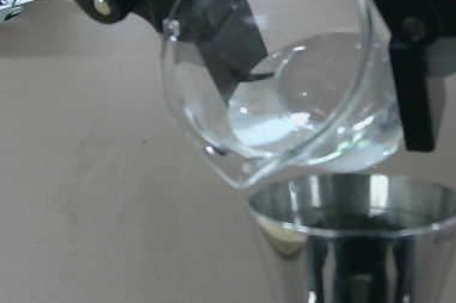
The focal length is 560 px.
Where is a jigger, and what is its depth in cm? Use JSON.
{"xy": [358, 247], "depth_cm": 10.0}
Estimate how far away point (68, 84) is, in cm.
59.0
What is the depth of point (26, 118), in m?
0.53
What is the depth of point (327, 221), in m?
0.13
